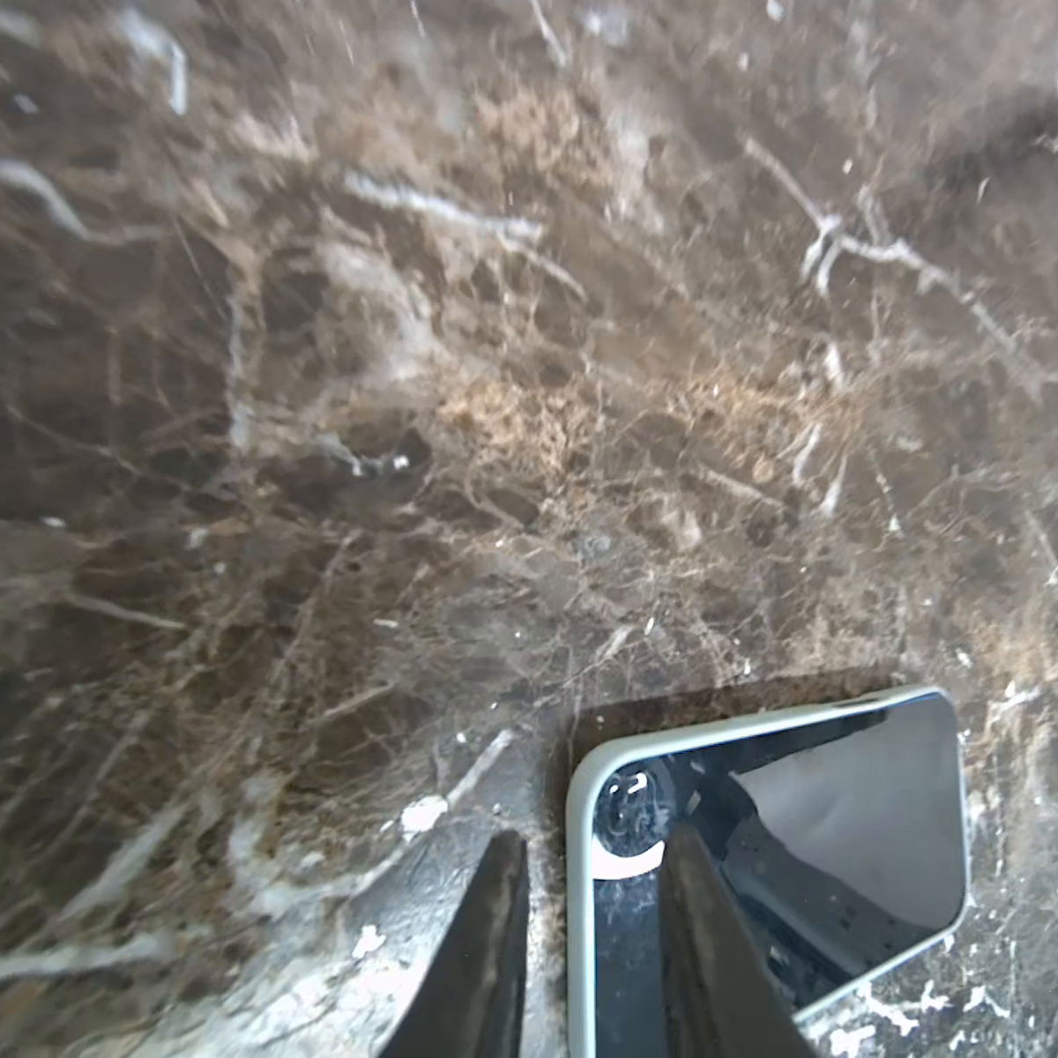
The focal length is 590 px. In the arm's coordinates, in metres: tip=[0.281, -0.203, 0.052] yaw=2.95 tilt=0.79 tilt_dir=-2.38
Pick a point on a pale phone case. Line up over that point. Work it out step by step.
Pale phone case: pixel (582, 825)
Spot straight below the gripper: (484, 802)
Offset right in the picture ≈ 0.019 m
Offset up in the picture ≈ -0.005 m
Picture right, in the arm's axes = (cos(yaw), sin(yaw)) = (cos(2.95), sin(2.95)) = (-0.982, 0.190)
Picture up, in the arm's axes = (-sin(yaw), cos(yaw)) = (-0.190, -0.982)
Move = offset right * picture right + offset up * picture up = 0.019 * (-0.982, 0.190) + (-0.005) * (-0.190, -0.982) = (-0.018, 0.009) m
Target = tip + move = (0.281, -0.203) + (-0.018, 0.009) = (0.263, -0.194) m
Length of the move = sqrt((-0.018)^2 + 0.009^2) = 0.02012 m
Lined up already (within 0.02 m)? 0.02012 >= 0.02, so no
